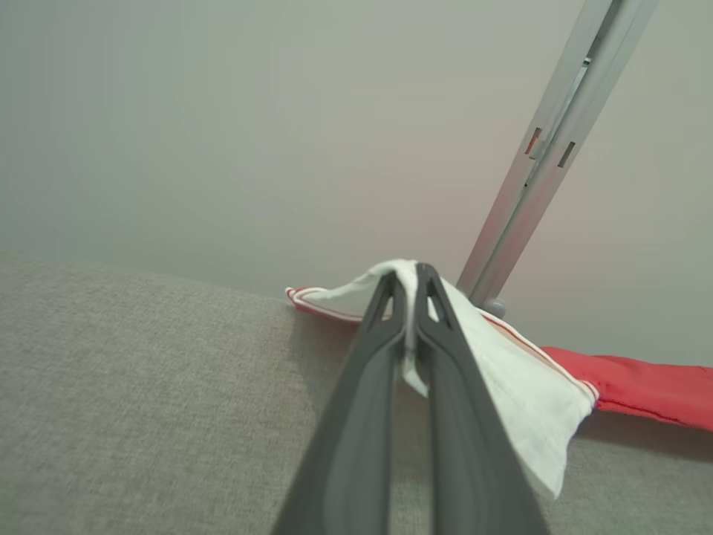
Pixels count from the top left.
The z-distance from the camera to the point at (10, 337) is 0.176 m.
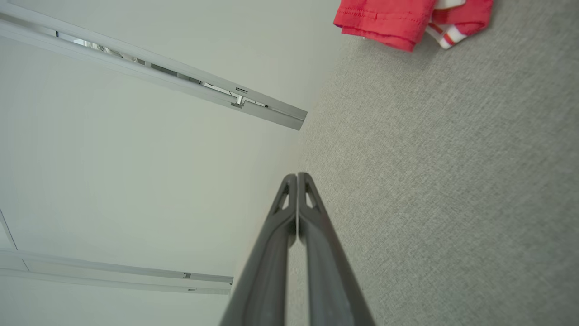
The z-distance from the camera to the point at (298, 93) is 0.712 m.
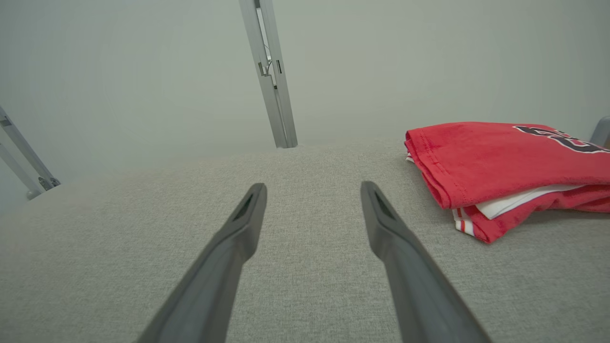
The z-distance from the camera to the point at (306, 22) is 0.606 m.
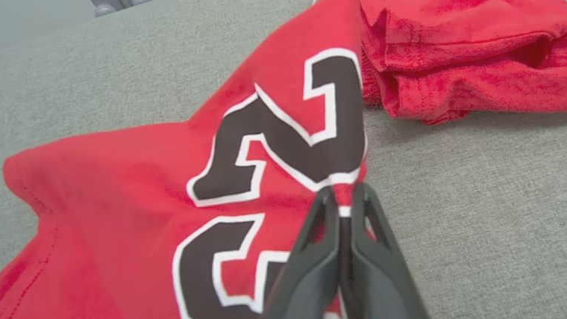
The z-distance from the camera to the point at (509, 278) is 0.158 m.
